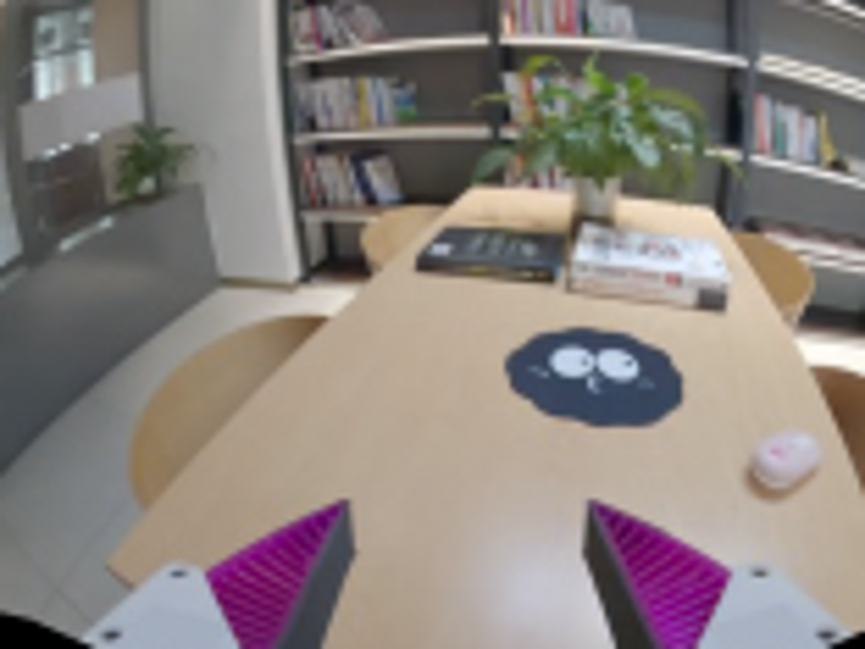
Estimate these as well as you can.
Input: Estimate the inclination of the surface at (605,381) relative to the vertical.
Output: 88 deg
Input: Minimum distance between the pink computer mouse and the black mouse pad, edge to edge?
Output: 122 mm
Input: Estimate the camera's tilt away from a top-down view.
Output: 60 deg
